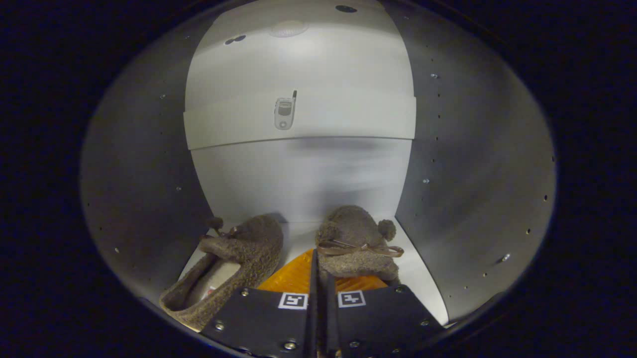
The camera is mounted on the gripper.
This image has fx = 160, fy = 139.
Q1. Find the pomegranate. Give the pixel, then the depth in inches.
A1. This photo doesn't show any pomegranate.

